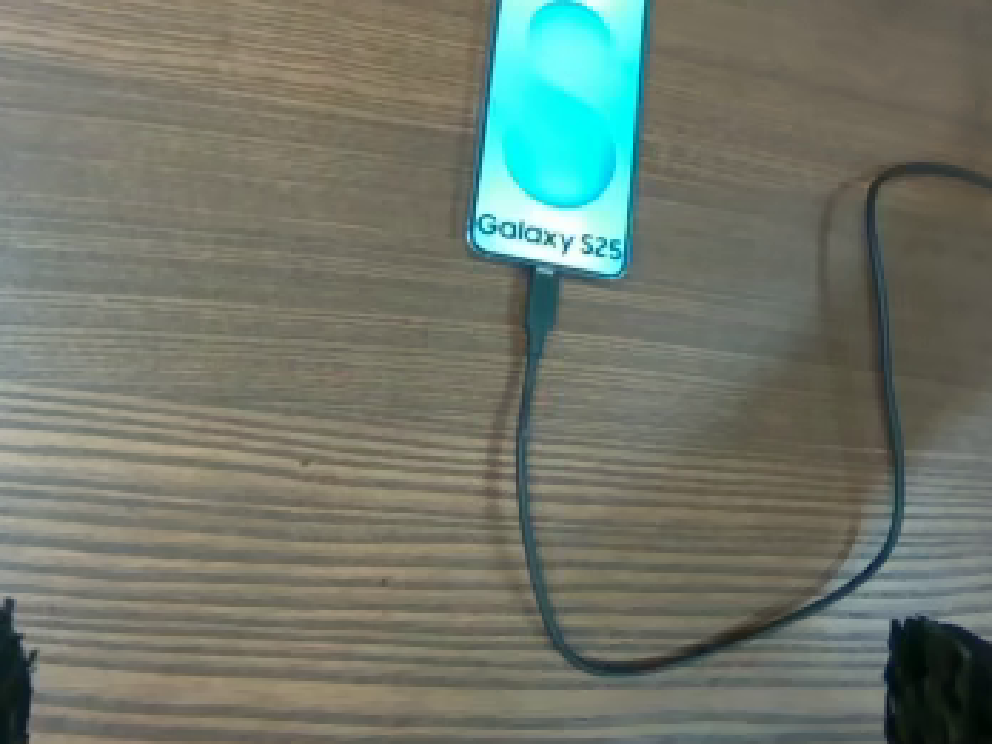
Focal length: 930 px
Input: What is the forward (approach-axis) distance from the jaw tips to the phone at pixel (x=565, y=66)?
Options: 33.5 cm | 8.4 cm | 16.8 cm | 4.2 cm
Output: 33.5 cm
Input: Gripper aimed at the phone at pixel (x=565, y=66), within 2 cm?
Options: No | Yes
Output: No
